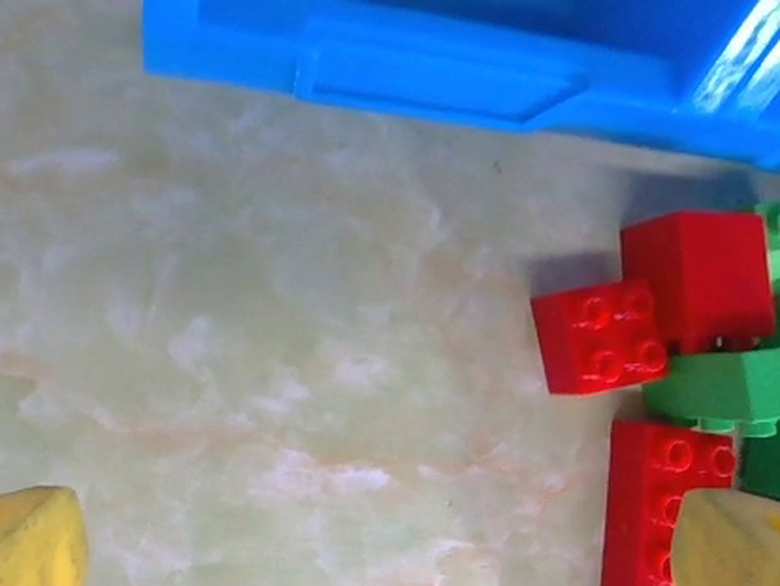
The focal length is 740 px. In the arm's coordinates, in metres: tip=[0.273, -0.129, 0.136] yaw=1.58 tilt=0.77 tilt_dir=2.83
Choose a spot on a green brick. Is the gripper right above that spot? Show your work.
Green brick: pixel (756, 390)
Where the gripper would land: (253, 436)
Gap right in the image ≈ 0.129 m
Gap up in the image ≈ 0.014 m
Image right, in the arm's axes = (cos(yaw), sin(yaw)) = (cos(1.58), sin(1.58)) = (-0.009, 1.000)
Image up, in the arm's axes = (-sin(yaw), cos(yaw)) = (-1.000, -0.009)
Move = gap right * image right + gap up * image up = 0.129 * (-0.009, 1.000) + 0.014 * (-1.000, -0.009) = (-0.015, 0.129) m
Goal = tip + move = (0.273, -0.129) + (-0.015, 0.129) = (0.258, 0.000) m
Distance to move = sqrt((-0.015)^2 + 0.129^2) = 0.130 m
Lined up (within 0.02 m)? 0.130 >= 0.02, so no
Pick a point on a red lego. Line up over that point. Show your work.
Red lego: pixel (598, 334)
Where the gripper would land: (253, 436)
Gap right in the image ≈ 0.098 m
Gap up in the image ≈ 0.030 m
Image right, in the arm's axes = (cos(yaw), sin(yaw)) = (cos(1.58), sin(1.58)) = (-0.009, 1.000)
Image up, in the arm's axes = (-sin(yaw), cos(yaw)) = (-1.000, -0.009)
Move = gap right * image right + gap up * image up = 0.098 * (-0.009, 1.000) + 0.030 * (-1.000, -0.009) = (-0.031, 0.098) m
Goal = tip + move = (0.273, -0.129) + (-0.031, 0.098) = (0.242, -0.031) m
Distance to move = sqrt((-0.031)^2 + 0.098^2) = 0.103 m
Lined up already (within 0.02 m)? 0.103 >= 0.02, so no
